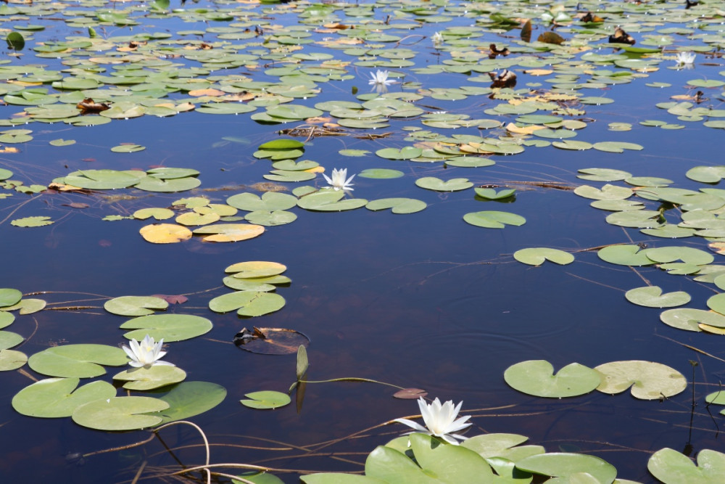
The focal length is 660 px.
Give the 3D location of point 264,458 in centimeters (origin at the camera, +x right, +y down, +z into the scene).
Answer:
(-26, 57, 175)

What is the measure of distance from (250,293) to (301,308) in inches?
8.4

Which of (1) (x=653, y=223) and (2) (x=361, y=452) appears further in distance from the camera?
(1) (x=653, y=223)

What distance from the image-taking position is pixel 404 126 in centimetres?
448

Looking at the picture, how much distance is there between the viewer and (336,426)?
1.88 meters

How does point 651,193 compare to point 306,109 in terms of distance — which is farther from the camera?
point 306,109

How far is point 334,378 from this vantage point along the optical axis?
207 cm

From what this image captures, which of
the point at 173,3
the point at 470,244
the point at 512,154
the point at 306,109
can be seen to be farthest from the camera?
the point at 173,3

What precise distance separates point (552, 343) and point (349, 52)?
195 inches

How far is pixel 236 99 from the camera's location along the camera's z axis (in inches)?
195

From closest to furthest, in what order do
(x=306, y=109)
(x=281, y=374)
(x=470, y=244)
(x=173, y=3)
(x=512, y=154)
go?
(x=281, y=374)
(x=470, y=244)
(x=512, y=154)
(x=306, y=109)
(x=173, y=3)

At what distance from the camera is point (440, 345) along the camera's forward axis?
7.35ft

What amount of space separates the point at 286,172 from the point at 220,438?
2113 millimetres

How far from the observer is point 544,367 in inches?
82.7

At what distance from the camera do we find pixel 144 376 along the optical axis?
80.2 inches

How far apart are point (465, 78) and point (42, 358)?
452cm

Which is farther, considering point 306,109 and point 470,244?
point 306,109

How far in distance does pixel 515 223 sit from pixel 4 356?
2.16m

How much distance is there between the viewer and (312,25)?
8.09 m

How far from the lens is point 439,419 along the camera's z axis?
1.71 metres

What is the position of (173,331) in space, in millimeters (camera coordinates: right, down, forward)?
(-647, 308, 2252)

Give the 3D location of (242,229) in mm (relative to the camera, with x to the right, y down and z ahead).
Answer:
(-549, -56, 3008)

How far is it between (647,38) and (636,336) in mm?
6083
